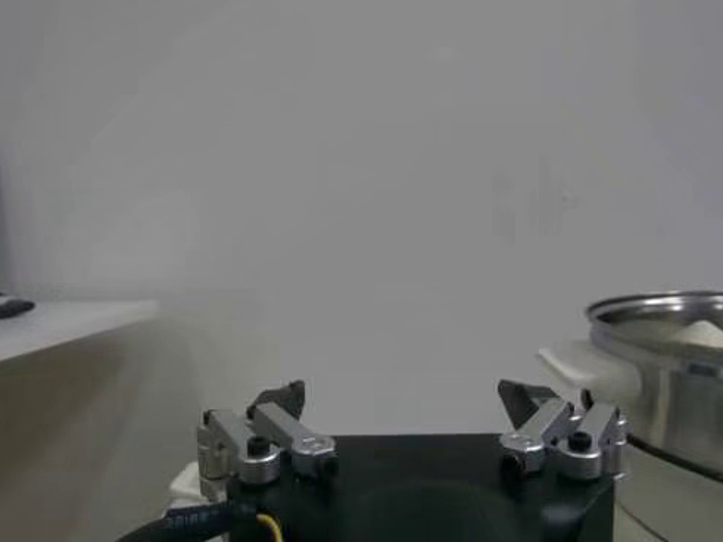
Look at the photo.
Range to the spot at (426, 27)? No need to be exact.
602 mm
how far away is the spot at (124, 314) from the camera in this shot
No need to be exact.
574 mm
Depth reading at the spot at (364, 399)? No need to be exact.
652 mm
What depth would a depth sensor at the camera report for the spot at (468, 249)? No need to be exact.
616 mm
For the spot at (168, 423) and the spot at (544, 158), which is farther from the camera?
the spot at (168, 423)
